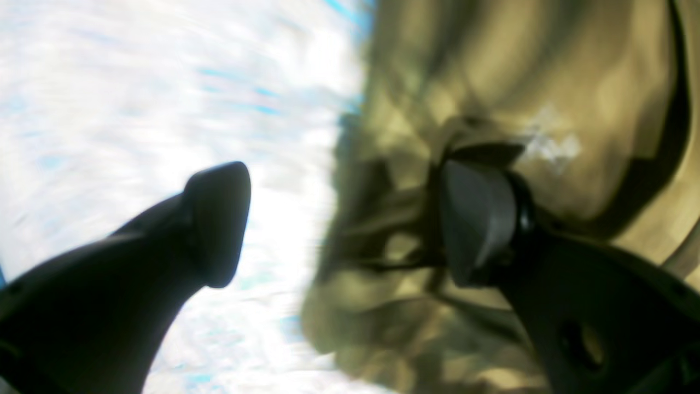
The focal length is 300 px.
Given the spot at pixel (53, 239) and the spot at pixel (356, 141), return the one farther from the camera.
the spot at pixel (53, 239)
What is the distance between the camera and the spot at pixel (194, 34)?
6.9 in
Depth estimate for the spot at pixel (210, 320), please.
11.9 in
What is the distance between the camera and the spot at pixel (117, 216)?
11.6 in
depth check: the spot at pixel (140, 123) beyond the spot at pixel (217, 27)?
yep
Find the real distance, not the image one, between the spot at pixel (140, 123) and the spot at pixel (53, 239).
11.7 in
Kindly provide the distance between the spot at pixel (356, 141) and the spot at pixel (210, 320).
10.2 in
